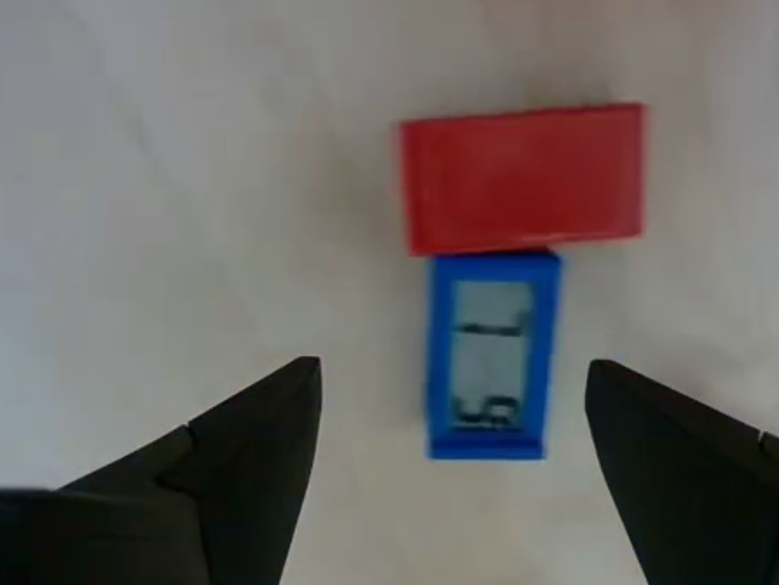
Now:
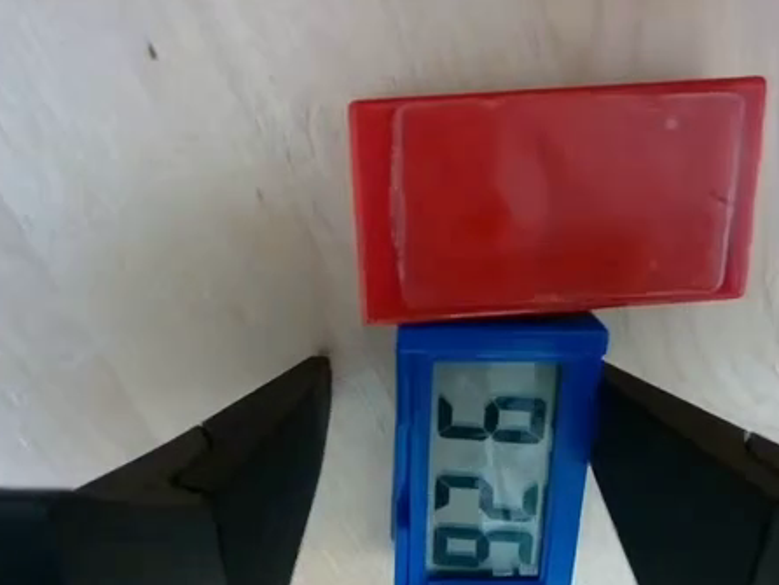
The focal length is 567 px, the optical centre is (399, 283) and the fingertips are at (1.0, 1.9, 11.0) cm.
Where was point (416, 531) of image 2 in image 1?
[441, 398]
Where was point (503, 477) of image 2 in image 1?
[498, 360]
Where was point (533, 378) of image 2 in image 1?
[516, 292]
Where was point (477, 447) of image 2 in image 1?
[481, 340]
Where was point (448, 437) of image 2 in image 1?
[462, 333]
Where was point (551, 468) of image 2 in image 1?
[527, 353]
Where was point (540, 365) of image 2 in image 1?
[520, 284]
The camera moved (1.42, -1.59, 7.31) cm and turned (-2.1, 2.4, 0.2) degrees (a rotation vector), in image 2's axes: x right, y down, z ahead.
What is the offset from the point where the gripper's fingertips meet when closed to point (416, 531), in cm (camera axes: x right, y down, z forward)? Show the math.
Match in image 1: (441, 398)
Lens distortion: small
With the camera's turn undone = (441, 398) rotated by (2.1, -2.4, -0.2) degrees = (417, 376)
Parallax in y = 376 − 531 = -155 px
Pixels from centre = 376 − 283 = 93 px
Depth = (focal length × move down − pixels from centre × move ahead) ÷ parallax = (567 × (-1.59) − 93 × 7.31) ÷ (-155) = (-901.53 − 679.83) ÷ (-155) = -1581.36 ÷ (-155) = 10.2 cm
Right of the camera = (x − centre x) × depth ÷ focal length = (416 − 399) × 10.2 ÷ 567 = 0.3 cm
Down from the camera = (y − centre y) × depth ÷ focal length = (531 − 283) × 10.2 ÷ 567 = 4.5 cm
Offset = (right, down, depth) − fingertips = (0.3, 4.5, 10.2) − (1.0, 1.9, 11.0) = (-0.7, 2.6, -0.8) cm
Would the fingertips close on that exact spot? no
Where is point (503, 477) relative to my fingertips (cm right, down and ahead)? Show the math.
Match in image 1: (498, 360)
Lens distortion: small
With the camera's turn undone = (498, 360) rotated by (2.1, -2.4, -0.2) degrees = (474, 338)
Parallax in y = 338 − 477 = -139 px
Pixels from centre = 338 − 283 = 55 px
Depth = (focal length × move down − pixels from centre × move ahead) ÷ parallax = (567 × (-1.59) − 55 × 7.31) ÷ (-139) = (-901.53 − 402.05) ÷ (-139) = -1303.58 ÷ (-139) = 9.4 cm
Right of the camera = (x − centre x) × depth ÷ focal length = (503 − 399) × 9.4 ÷ 567 = 1.7 cm
Down from the camera = (y − centre y) × depth ÷ focal length = (477 − 283) × 9.4 ÷ 567 = 3.2 cm
Offset = (right, down, depth) − fingertips = (1.7, 3.2, 9.4) − (1.0, 1.9, 11.0) = (0.7, 1.3, -1.6) cm
Would the fingertips close on that exact spot? yes
